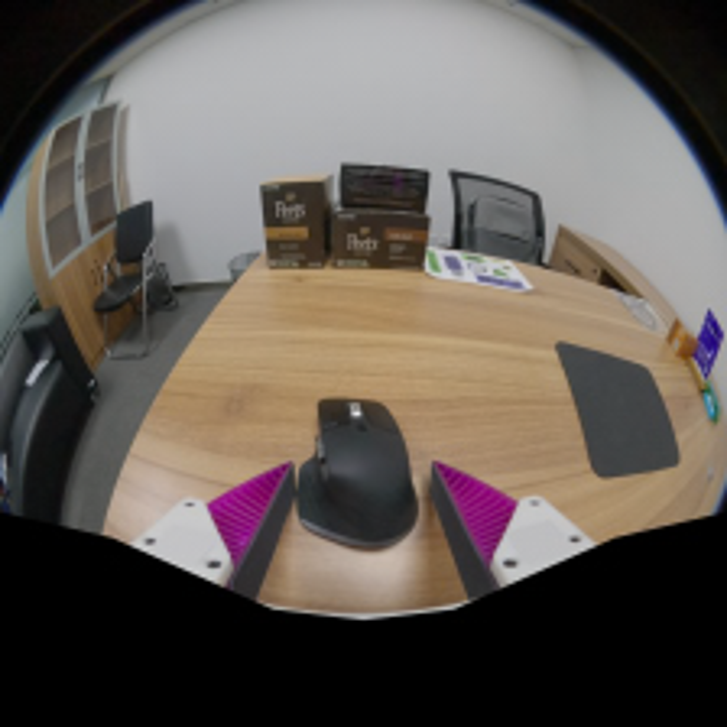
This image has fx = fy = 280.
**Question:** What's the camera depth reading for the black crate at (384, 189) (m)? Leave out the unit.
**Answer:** 0.361

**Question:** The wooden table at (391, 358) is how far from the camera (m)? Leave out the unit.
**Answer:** 0.292

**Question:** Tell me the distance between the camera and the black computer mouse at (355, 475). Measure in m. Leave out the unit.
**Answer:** 0.160

